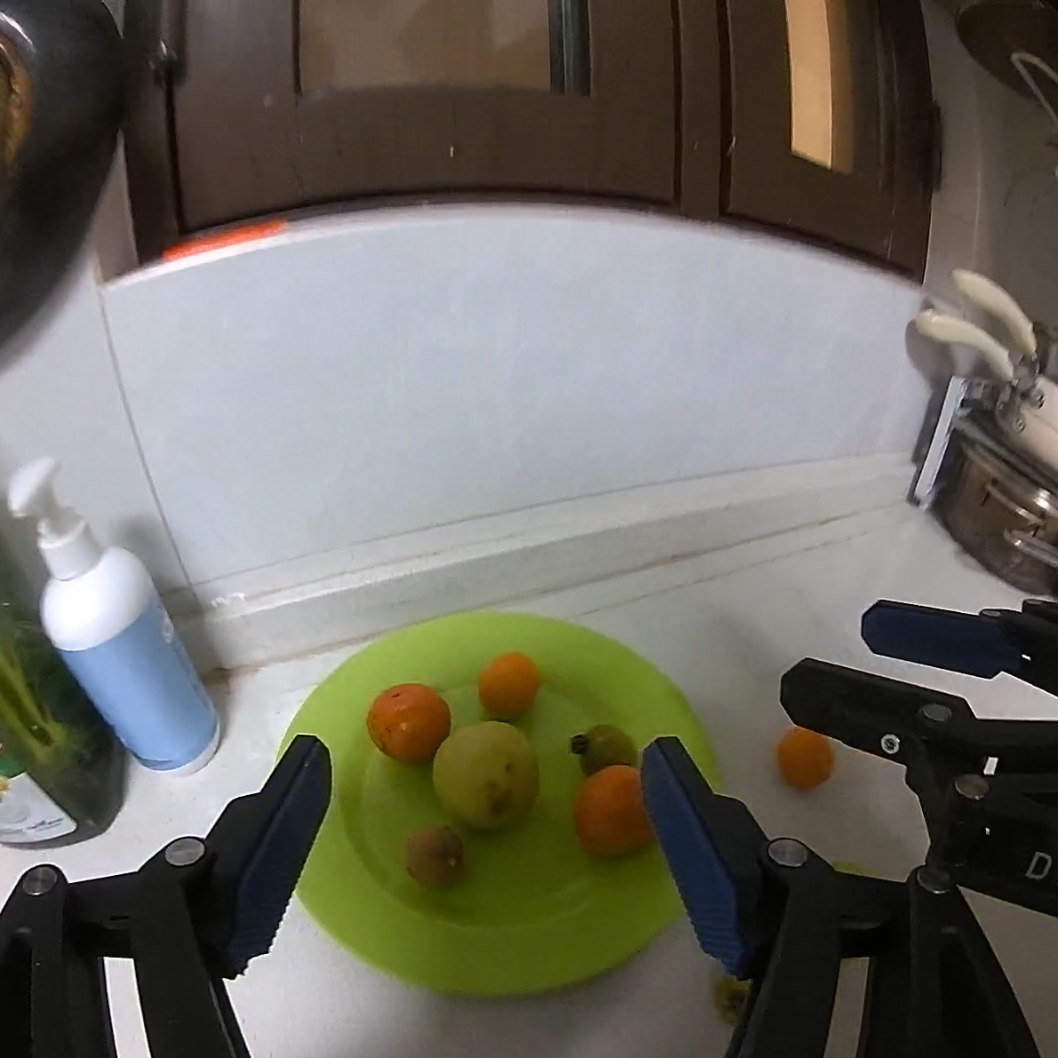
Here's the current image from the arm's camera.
Question: Would the robot find the large yellow-green fruit near 484,767 too wide for its fingers, which open to 0.02 meters? (yes/no)
Answer: Yes.

Question: Tell me the move, in the camera's own directions (left/right, up/down, forward/back), that brings the lime green plate near 538,916 to where the large yellow-green fruit near 484,767 is. Measure in m. A rough figure will do.
Answer: 0.02 meters left, 0.07 meters up, 0.01 meters forward.

